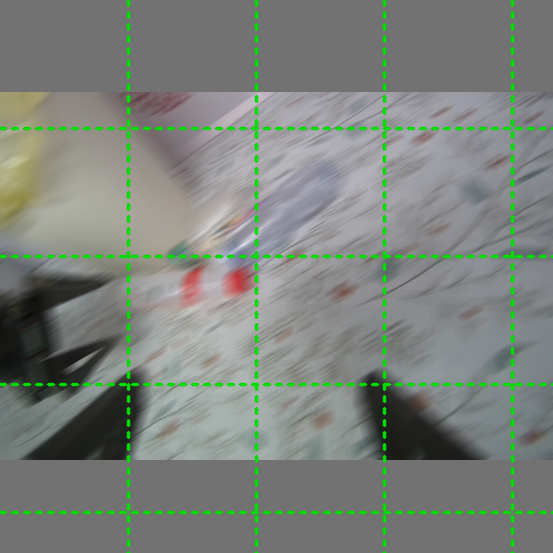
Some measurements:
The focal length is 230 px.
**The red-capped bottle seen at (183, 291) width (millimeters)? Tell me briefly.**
The red-capped bottle seen at (183, 291) is approximately 51 mm in width.

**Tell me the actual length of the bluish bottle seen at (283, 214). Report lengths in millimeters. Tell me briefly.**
Taking its longest dimension, the bluish bottle seen at (283, 214) measures about 186 mm.

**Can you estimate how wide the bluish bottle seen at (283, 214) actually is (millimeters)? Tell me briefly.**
Width-wise, the bluish bottle seen at (283, 214) comes in at 58 mm.

